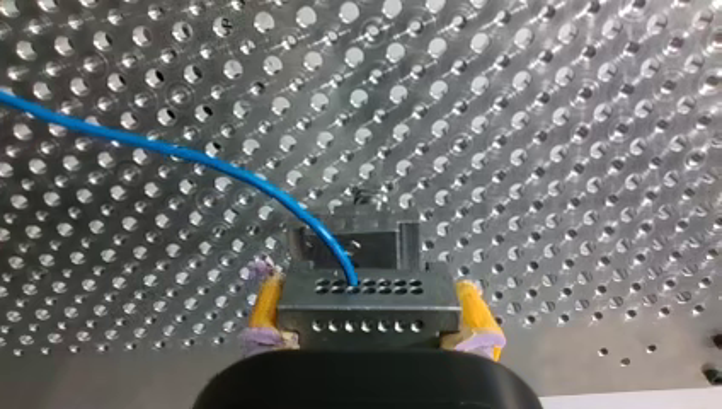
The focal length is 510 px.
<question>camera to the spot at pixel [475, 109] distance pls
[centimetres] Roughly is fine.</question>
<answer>about 26 cm</answer>
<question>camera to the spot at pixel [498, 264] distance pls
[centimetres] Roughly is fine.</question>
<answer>about 30 cm</answer>
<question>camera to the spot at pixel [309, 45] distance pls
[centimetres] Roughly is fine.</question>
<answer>about 25 cm</answer>
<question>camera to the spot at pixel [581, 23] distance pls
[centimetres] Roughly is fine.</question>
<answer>about 24 cm</answer>
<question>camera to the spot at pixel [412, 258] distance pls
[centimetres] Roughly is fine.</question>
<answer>about 18 cm</answer>
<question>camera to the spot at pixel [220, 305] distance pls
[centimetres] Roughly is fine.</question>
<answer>about 32 cm</answer>
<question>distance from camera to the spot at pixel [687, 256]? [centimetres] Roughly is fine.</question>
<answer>about 29 cm</answer>
